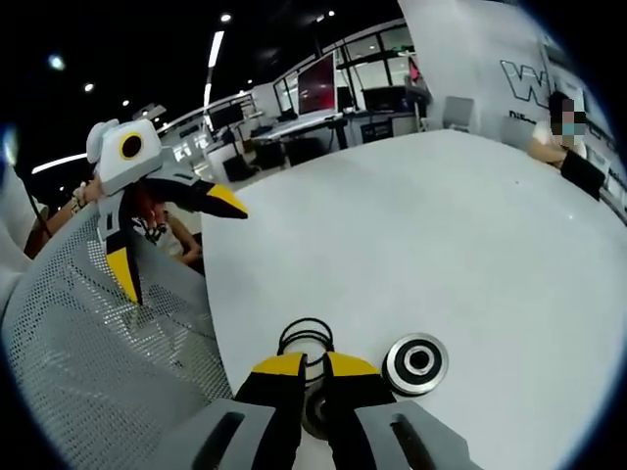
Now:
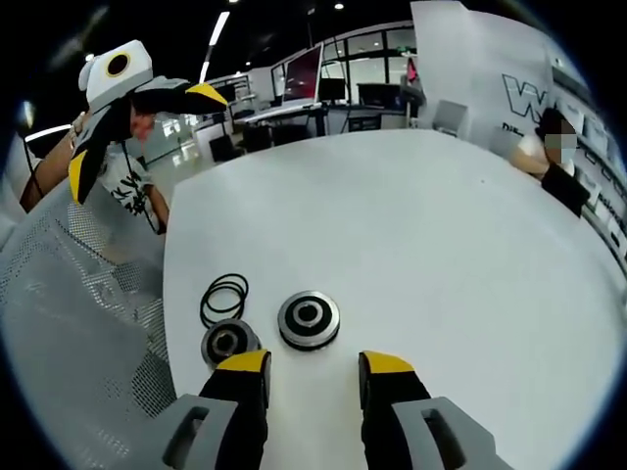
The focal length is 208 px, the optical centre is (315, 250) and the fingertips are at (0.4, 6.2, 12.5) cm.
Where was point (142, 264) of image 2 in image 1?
[182, 308]
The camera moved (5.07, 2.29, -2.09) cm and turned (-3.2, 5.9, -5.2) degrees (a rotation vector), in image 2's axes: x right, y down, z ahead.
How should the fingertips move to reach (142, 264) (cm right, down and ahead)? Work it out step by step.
In image 1: (182, 308)
Lens distortion: too large to triangulate
Depth by eye ≈ 20.4 cm
Right of the camera ≈ -22.9 cm
Down from the camera ≈ 1.9 cm
From the fingertips = (right, down, depth) - fingertips = (-22.9, 1.9, 20.4) - (0.4, 6.2, 12.5) = (-23.3, -4.3, 7.9) cm
Between the fingers? no
